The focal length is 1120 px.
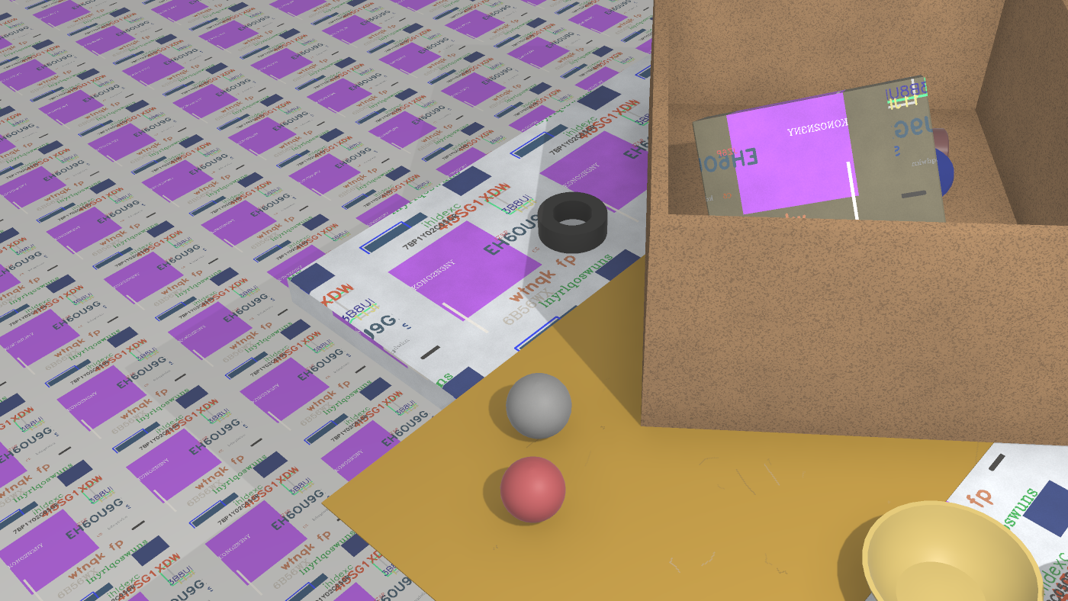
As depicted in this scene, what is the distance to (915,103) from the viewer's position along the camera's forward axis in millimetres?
725

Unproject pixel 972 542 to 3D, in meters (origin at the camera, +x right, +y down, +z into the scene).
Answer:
(0.253, 0.140, 0.645)

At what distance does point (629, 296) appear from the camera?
2.737ft

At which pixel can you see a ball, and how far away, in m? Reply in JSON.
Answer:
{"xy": [538, 406], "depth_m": 0.705}

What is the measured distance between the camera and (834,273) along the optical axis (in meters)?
0.637

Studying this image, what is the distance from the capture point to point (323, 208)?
1920 millimetres

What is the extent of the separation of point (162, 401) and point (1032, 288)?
1269 millimetres

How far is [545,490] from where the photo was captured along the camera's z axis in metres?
0.660

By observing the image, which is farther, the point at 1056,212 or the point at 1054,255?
the point at 1056,212

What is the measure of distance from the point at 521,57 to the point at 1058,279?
5.733ft

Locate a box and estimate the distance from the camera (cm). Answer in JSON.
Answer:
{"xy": [825, 157], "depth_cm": 74.9}

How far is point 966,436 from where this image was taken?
718mm

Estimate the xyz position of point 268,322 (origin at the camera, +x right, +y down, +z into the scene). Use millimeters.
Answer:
(-407, 33, 1711)

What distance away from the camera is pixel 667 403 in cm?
72.2

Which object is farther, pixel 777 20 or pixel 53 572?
pixel 53 572

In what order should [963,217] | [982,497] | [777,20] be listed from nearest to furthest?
[982,497]
[963,217]
[777,20]

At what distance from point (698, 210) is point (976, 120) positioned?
0.931ft

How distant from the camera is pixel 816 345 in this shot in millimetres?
676

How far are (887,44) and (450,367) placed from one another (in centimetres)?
48.5
